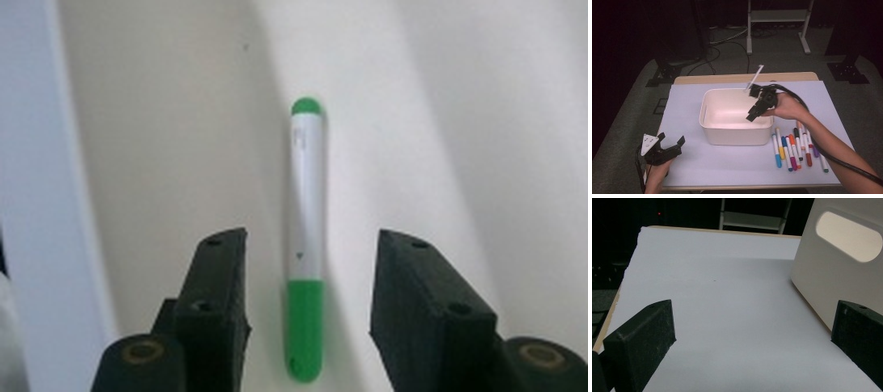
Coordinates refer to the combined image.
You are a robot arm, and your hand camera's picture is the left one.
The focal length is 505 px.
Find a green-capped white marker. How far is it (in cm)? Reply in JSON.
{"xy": [304, 232], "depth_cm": 23.8}
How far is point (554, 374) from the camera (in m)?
0.064
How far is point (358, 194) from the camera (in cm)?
24.4
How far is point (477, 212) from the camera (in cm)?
23.0
